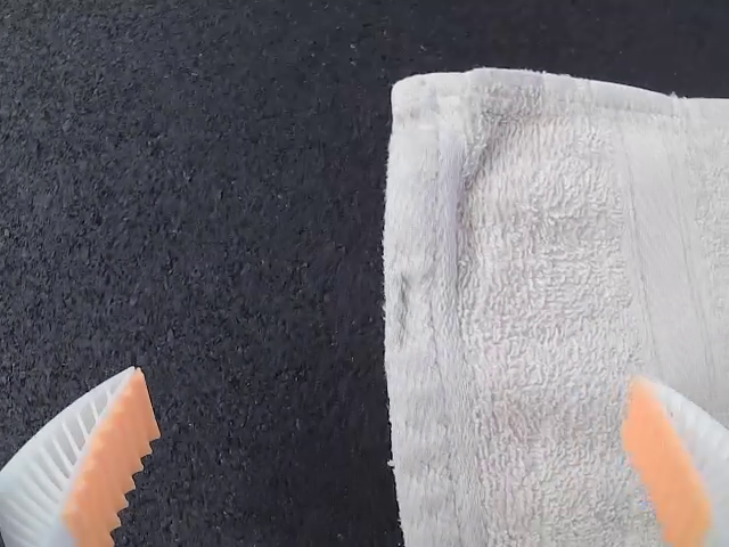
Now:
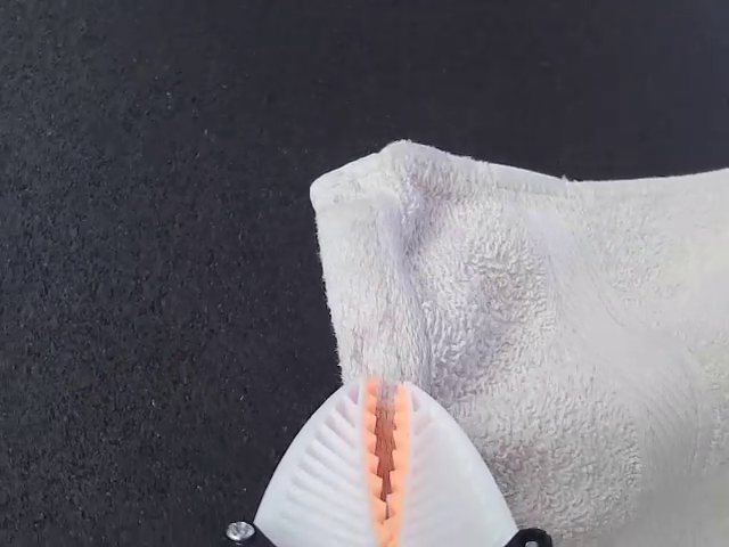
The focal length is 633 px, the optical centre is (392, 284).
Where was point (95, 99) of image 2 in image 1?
[257, 37]
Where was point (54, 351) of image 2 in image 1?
[172, 341]
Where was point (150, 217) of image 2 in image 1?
[321, 189]
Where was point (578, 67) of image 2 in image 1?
out of view
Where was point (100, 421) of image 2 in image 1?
[223, 435]
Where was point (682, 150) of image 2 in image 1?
out of view
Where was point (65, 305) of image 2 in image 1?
[195, 286]
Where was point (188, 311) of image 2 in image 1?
[359, 314]
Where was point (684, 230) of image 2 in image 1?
out of view
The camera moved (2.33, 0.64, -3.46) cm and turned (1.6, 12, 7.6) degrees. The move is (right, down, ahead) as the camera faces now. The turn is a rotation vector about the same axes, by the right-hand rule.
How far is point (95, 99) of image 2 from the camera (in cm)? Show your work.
Same point in image 1: (257, 37)
Lens distortion: too large to triangulate
Estimated depth ≈ 18.7 cm
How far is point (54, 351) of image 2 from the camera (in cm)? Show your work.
Same point in image 1: (172, 341)
Lens distortion: too large to triangulate
Estimated depth ≈ 16.6 cm
